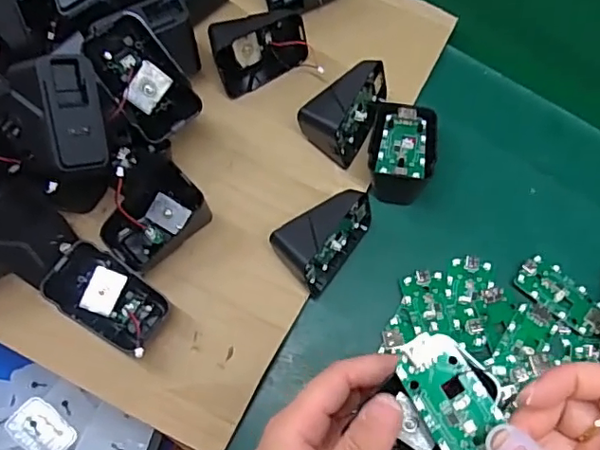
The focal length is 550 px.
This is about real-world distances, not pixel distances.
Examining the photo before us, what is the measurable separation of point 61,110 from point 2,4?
0.346ft

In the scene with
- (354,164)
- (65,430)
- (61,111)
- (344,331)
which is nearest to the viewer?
(61,111)

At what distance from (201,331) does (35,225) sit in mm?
119

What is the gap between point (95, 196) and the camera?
398mm

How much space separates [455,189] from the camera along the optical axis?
0.390m

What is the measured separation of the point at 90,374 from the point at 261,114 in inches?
8.64

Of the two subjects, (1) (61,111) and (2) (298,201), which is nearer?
(1) (61,111)

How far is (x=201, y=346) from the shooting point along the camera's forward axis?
356 millimetres

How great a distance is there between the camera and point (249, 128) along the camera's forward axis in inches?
16.57

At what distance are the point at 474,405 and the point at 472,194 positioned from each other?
191 millimetres

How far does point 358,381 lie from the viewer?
255mm

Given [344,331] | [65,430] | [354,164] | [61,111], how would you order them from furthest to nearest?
1. [65,430]
2. [354,164]
3. [344,331]
4. [61,111]

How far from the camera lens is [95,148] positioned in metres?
0.342

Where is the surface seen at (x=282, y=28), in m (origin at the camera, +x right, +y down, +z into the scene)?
(-0.011, -0.145, 0.431)

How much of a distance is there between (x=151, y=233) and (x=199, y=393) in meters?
0.112

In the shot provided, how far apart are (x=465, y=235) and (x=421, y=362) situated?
0.161m

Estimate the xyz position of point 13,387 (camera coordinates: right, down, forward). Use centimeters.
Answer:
(-31.7, 18.2, 61.9)

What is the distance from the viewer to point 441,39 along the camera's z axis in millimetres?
428

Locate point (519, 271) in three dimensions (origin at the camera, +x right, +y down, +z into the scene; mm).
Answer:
(149, 31, 360)

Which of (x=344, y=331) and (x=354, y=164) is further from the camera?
(x=354, y=164)

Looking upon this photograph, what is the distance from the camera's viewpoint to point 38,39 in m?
0.423

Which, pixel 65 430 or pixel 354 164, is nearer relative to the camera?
pixel 354 164

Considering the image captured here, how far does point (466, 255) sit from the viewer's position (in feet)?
1.218
